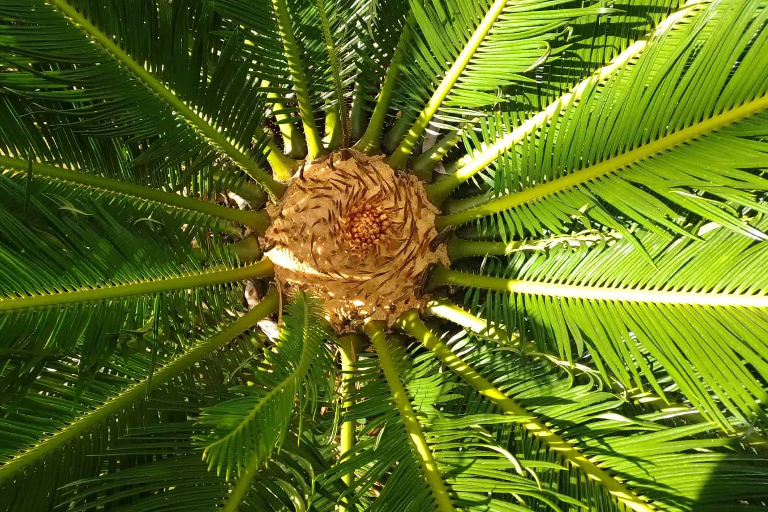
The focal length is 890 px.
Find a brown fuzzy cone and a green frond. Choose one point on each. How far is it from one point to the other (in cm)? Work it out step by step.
Brown fuzzy cone: at (355, 238), depth ~ 119.5 cm
Green frond: at (269, 393), depth ~ 93.4 cm
Difference in the image plane ~ 18.2 cm
Depth difference = 119.5 - 93.4 = 26.1 cm
Total distance = sqrt(difference in the image plane**2 + depth difference**2) = sqrt(18.2**2 + 26.1**2) = 31.8 cm
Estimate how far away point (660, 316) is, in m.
1.033
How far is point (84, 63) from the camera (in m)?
1.092
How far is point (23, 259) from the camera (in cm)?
97.1
